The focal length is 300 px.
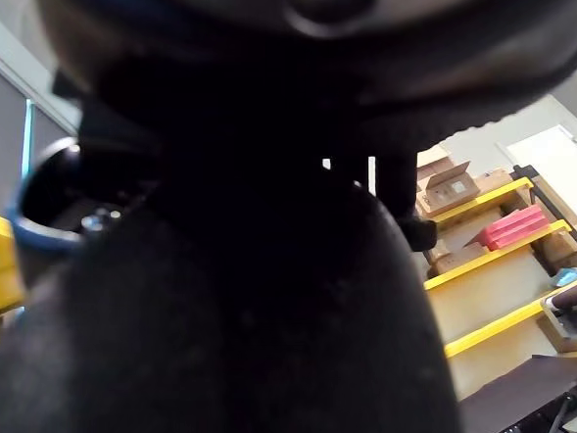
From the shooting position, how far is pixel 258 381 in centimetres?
4.1

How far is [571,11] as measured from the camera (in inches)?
1.72

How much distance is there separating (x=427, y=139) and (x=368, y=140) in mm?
15

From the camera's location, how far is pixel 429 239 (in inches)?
4.36

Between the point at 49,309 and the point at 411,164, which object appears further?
the point at 411,164

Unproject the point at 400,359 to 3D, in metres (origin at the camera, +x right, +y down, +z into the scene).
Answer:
(0.018, 0.023, 0.046)

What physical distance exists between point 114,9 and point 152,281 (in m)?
0.040

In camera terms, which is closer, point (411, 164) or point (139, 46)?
point (139, 46)

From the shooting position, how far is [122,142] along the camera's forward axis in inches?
2.57

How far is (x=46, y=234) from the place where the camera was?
108mm

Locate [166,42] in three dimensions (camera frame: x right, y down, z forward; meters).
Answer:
(-0.018, -0.026, 0.047)

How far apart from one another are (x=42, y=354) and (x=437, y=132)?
0.263ft

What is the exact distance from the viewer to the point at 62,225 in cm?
11.0

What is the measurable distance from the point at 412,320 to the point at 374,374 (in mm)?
13

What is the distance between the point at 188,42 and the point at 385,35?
3.0cm

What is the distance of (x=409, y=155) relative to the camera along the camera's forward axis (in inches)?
3.97

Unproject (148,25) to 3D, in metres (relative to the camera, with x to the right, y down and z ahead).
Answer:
(-0.020, -0.028, 0.045)

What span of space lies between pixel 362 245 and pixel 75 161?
0.074 meters

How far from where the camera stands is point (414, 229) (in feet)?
0.351

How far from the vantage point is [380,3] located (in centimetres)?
4.2
